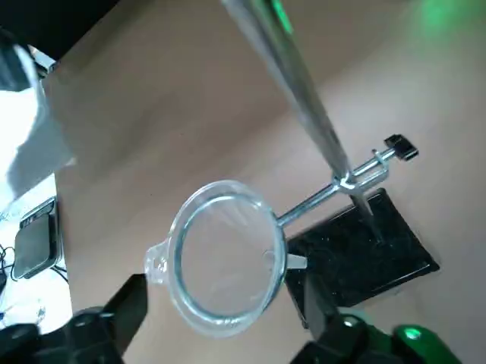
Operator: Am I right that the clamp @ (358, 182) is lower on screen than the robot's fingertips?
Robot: No.
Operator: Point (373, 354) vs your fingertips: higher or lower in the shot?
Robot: Point (373, 354) is lower in the shot.
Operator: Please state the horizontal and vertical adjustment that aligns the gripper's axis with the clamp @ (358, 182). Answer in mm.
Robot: It's 69 millimetres to the right and 52 millimetres up.
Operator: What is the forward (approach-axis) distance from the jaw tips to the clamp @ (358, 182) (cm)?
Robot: Looks like 0.7 centimetres.
